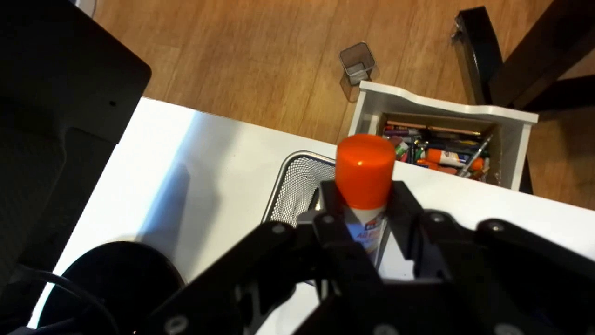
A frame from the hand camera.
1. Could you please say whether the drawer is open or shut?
It is open
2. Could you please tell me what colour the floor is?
Brown
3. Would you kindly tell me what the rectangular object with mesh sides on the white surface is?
It is a metal mesh basket or tray.
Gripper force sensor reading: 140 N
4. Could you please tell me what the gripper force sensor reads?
140 N
5. Could you tell me how far apart the paper glue seen at 365,169 and the surface at 393,123 really are?
about 61.1 cm
